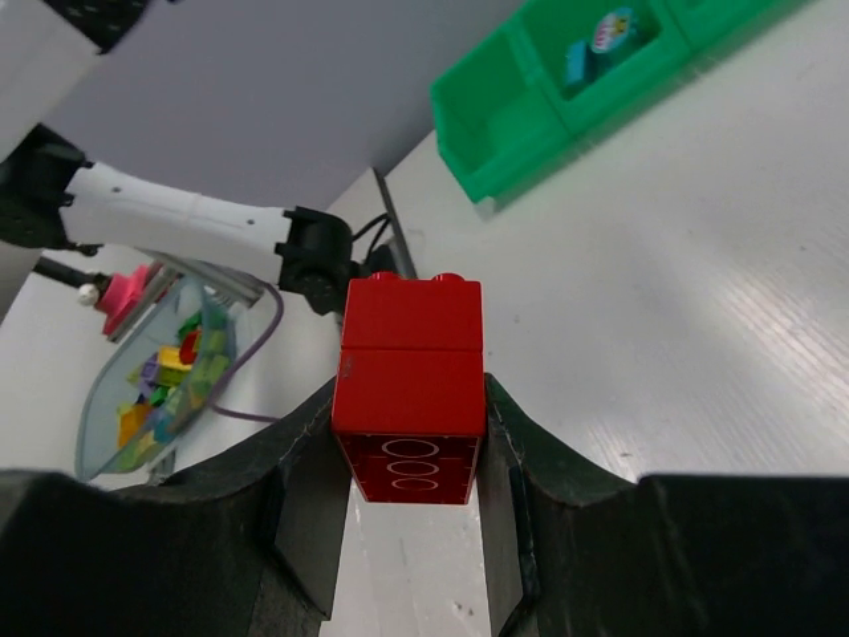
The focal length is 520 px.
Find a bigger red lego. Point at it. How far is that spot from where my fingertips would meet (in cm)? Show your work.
Where the fingertips would meet: at (416, 380), depth ≈ 14.9 cm
Bigger red lego: at (407, 401), depth ≈ 11.1 cm
Forward = object depth − fingertip depth = 11.1 − 14.9 = -3.8 cm
Right of the fingertips ≈ 0.0 cm
Down from the fingertips ≈ 0.0 cm
Total distance = √(forward² + right² + down²) = √((-3.8)² + 0.0² + 0.0²) = 3.8 cm
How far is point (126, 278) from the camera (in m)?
1.37
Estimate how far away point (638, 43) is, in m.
0.51
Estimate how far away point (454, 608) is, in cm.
38.9
